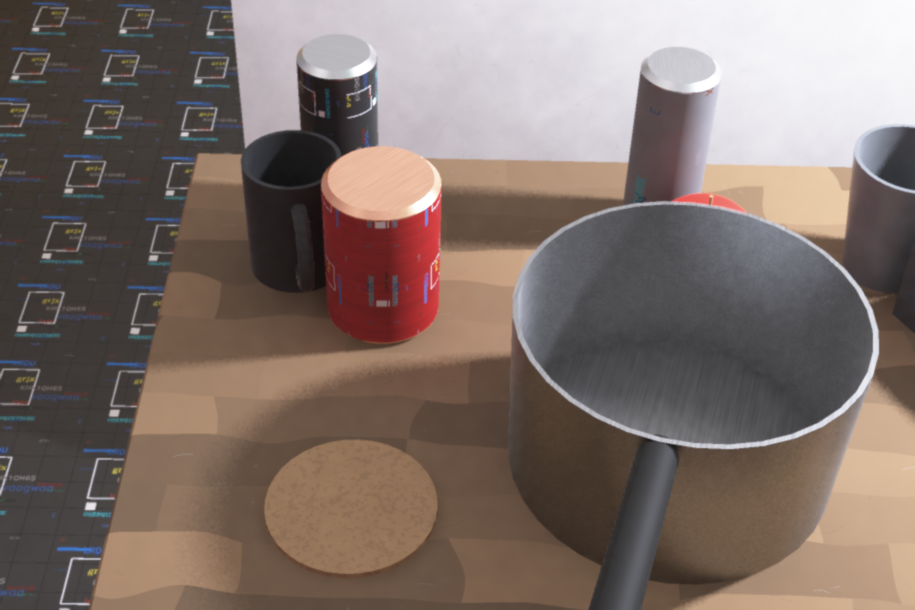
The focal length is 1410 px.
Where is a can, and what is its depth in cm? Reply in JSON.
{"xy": [672, 125], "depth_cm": 92.7}
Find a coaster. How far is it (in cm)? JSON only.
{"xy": [351, 508], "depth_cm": 80.8}
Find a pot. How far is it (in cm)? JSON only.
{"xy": [687, 369], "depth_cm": 89.9}
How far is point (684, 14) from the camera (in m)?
1.301
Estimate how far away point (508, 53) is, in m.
1.330
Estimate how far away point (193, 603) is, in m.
0.762
